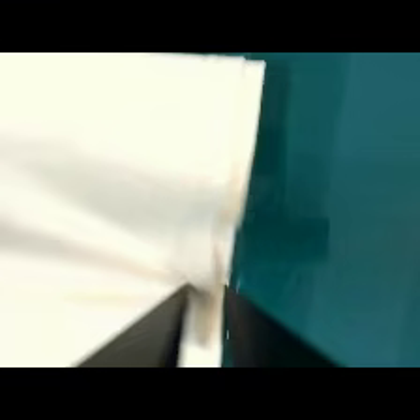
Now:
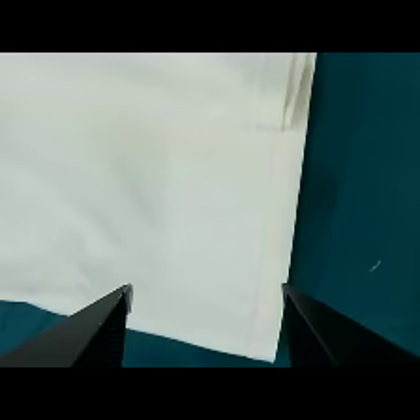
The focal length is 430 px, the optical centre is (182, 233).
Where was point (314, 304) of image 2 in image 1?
on the gripper
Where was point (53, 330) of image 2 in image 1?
on the gripper
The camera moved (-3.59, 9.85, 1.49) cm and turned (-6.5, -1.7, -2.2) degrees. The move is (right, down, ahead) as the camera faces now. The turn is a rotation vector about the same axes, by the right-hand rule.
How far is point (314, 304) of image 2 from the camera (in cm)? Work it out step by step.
Same point in image 1: it moves with the camera, so can't triangulate
Depth ≈ 14.6 cm
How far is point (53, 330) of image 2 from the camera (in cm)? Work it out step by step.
Same point in image 1: it moves with the camera, so can't triangulate
Depth ≈ 12.6 cm
